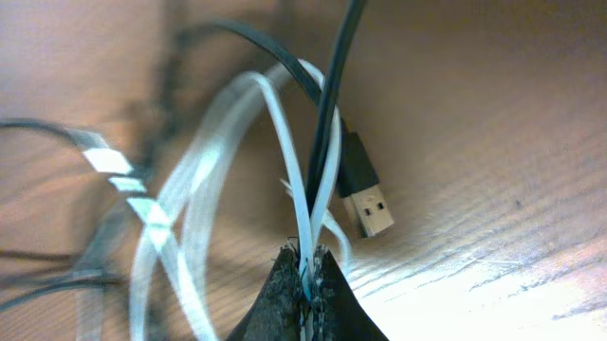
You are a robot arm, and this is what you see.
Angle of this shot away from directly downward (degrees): 16
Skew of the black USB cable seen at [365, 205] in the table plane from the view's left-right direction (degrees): 69
